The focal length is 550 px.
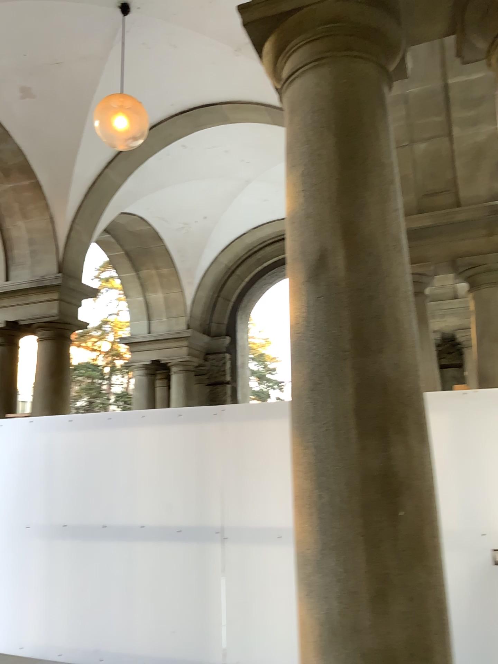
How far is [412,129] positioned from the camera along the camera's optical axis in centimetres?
453

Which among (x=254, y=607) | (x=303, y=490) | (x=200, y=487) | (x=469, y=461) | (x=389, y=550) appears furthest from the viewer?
(x=200, y=487)

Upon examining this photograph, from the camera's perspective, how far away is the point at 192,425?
4746mm

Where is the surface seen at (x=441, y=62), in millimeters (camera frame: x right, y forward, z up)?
(1504, 4293, 2045)

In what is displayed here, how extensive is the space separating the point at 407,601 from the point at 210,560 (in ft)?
11.2

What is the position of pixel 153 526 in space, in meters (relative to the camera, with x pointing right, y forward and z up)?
(-0.80, 4.67, -1.71)

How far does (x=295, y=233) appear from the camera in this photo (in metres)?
1.68

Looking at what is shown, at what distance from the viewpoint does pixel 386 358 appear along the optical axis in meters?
1.51

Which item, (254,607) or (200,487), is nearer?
(254,607)

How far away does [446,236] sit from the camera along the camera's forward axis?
4.42 m

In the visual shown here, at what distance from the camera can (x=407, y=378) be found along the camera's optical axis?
1.52 metres

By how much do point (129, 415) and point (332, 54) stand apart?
12.8 ft

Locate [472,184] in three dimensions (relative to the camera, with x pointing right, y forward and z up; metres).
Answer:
(1.79, 4.41, 1.13)

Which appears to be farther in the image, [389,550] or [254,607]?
[254,607]

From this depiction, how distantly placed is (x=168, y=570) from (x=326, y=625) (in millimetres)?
3482

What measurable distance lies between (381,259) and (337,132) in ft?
1.38

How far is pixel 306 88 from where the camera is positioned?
1.77 meters

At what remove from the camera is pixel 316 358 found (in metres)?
1.56

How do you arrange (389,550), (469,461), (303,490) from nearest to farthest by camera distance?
(389,550) → (303,490) → (469,461)

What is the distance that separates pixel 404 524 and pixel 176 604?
3657mm

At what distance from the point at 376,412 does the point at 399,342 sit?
214mm

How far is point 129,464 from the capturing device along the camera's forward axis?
4875 mm

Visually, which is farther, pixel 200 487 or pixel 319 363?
pixel 200 487
